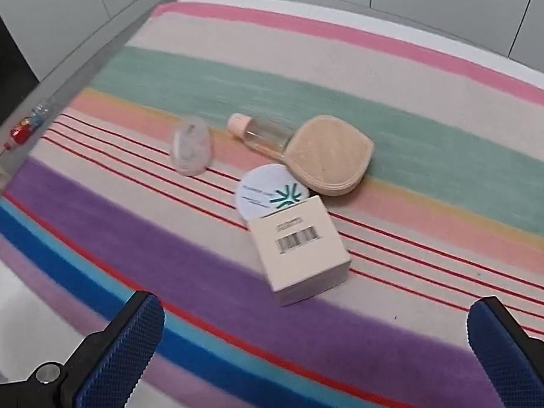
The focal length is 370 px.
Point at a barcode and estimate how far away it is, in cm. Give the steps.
Location: (303, 236)
Opposite edges: (278, 246), (316, 231)
Apparent size = √((316 - 278)² + (246 - 231)²) = 41 px
Actual size ≈ 2.5 cm
Distance = focal length × actual size / apparent size = 370 × 2.5 / 41 = 22.6 cm
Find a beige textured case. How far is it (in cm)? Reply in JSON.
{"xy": [329, 156], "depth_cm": 27.6}
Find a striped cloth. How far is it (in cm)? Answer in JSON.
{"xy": [363, 381], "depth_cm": 22.1}
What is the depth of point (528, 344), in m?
0.075
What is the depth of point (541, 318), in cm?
23.4
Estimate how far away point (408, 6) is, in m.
1.016
